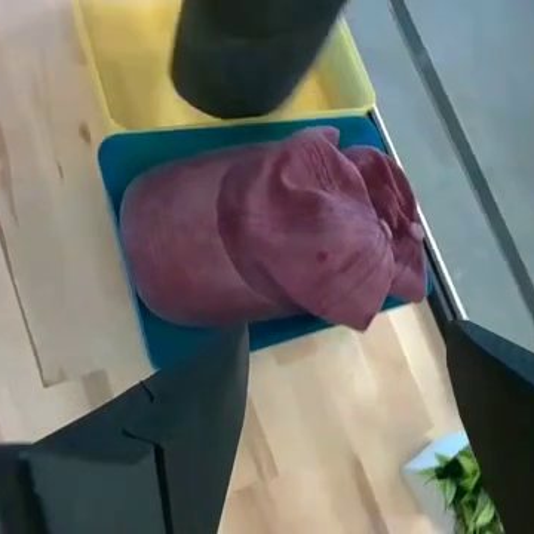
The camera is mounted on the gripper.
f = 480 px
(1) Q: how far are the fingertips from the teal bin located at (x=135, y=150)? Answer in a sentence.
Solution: The gap from the gripper tips to the teal bin located at (x=135, y=150) is around 13.4 in.
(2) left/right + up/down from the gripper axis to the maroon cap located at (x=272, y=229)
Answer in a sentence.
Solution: The in-plane displacement from the gripper axis to the maroon cap located at (x=272, y=229) amounts to 1.7 in to the left and 1.8 in down.
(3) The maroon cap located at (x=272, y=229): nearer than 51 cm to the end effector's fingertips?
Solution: Yes
